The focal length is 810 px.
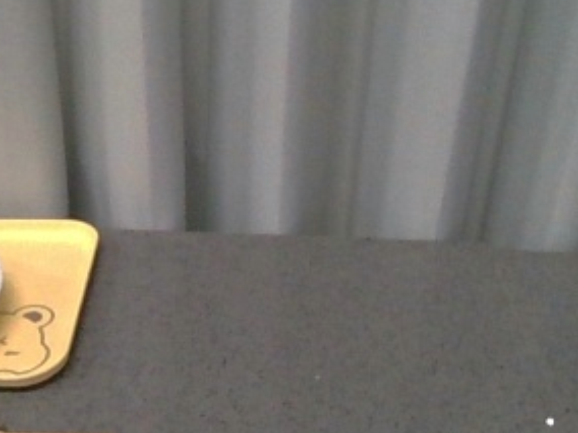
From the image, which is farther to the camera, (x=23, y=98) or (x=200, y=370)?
(x=23, y=98)

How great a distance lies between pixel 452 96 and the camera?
27.02 inches

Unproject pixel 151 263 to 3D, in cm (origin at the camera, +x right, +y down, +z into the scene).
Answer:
(-12.0, 4.1, 69.7)

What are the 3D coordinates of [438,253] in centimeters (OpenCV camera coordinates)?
(13.1, 3.4, 74.1)

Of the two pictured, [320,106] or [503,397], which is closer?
[503,397]

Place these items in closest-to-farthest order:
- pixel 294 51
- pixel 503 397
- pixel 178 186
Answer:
pixel 503 397 < pixel 294 51 < pixel 178 186

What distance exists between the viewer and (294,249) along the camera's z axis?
73.5cm

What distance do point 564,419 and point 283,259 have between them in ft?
0.89

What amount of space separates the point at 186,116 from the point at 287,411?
0.30 metres

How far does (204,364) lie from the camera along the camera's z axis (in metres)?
0.57

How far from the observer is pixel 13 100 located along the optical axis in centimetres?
66.7

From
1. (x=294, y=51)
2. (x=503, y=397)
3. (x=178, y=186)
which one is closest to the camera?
(x=503, y=397)

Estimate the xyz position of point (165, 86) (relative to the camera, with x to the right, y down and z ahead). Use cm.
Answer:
(-10.4, -10.9, 68.0)

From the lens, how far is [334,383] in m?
0.56

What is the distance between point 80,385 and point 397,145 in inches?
13.62

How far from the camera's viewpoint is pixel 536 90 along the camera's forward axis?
71.9 cm

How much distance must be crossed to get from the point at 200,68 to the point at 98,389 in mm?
302

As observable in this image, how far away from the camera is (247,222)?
75.8 cm

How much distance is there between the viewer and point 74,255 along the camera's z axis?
0.69 meters

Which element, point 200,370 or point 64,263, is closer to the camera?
point 200,370

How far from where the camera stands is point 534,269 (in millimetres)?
722

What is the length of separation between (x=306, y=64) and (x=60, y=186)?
24.4cm

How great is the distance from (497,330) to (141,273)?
0.29 meters
